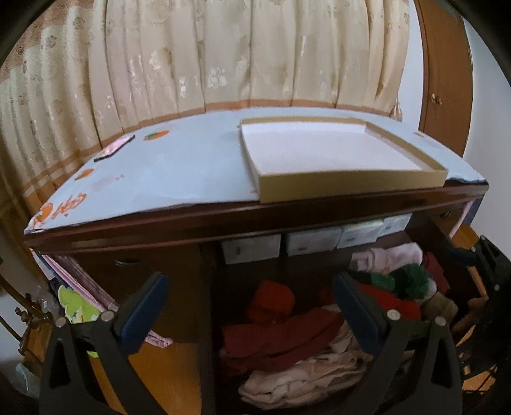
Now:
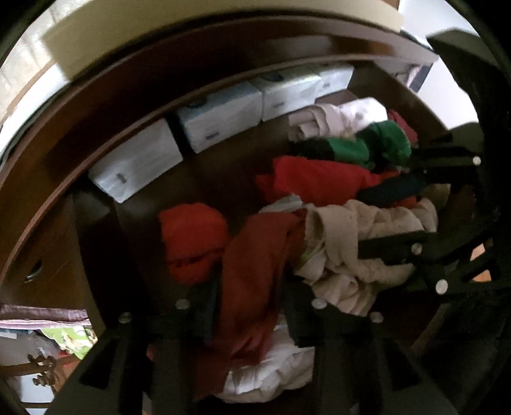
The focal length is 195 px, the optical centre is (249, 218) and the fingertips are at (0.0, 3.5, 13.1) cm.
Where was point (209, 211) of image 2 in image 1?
[288, 291]
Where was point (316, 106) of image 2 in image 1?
[372, 248]
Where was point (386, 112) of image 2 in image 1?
[422, 255]
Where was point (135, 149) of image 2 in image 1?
[255, 241]
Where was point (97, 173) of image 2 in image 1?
[227, 244]
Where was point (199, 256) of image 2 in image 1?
[269, 311]
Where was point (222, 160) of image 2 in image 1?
[302, 266]
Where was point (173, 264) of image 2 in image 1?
[252, 307]
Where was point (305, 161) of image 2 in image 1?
[353, 283]
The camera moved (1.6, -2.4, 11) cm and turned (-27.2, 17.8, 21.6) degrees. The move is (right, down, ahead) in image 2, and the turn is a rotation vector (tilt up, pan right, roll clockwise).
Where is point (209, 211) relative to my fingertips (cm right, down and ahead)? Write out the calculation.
Same point in image 1: (288, 291)
Lens distortion: too large to triangulate
Estimated depth ≈ 15.2 cm
Right of the camera = (x - centre x) * depth / focal length = (209 - 249) * 15.2 / 195 = -3.1 cm
Down from the camera = (y - centre y) * depth / focal length = (211 - 218) * 15.2 / 195 = -0.5 cm
Offset = (right, down, depth) - fingertips = (-3.1, -0.5, 15.2) - (0.0, 3.5, 13.1) = (-3.1, -4.0, 2.1) cm
Is that point where the fingertips would close? no
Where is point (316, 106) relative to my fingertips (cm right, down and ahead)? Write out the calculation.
Same point in image 1: (372, 248)
Lens distortion: too large to triangulate
Estimated depth ≈ 16.3 cm
Right of the camera ≈ 6.6 cm
Down from the camera ≈ -11.2 cm
Offset = (right, down, depth) - fingertips = (6.6, -11.2, 16.3) - (0.0, 3.5, 13.1) = (6.6, -14.7, 3.2) cm
Is that point where the fingertips would close? no
